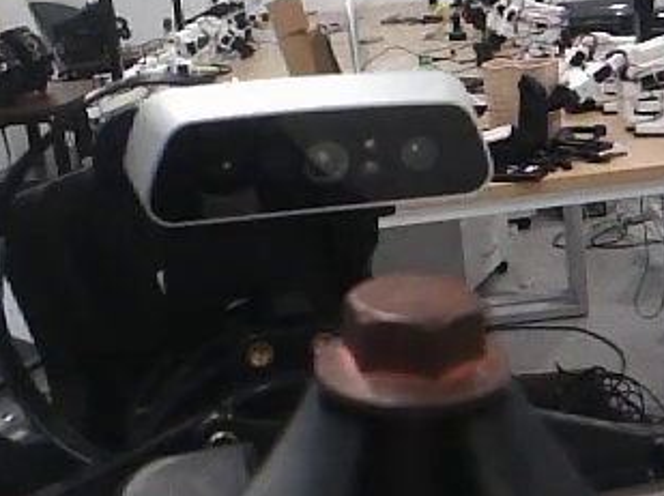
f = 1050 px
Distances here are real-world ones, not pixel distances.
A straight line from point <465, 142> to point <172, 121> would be 60 mm long.
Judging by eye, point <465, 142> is 216 mm from the camera.
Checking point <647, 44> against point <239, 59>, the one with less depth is point <647, 44>.
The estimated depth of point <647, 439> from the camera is 211 mm.
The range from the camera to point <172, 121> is 204 mm.
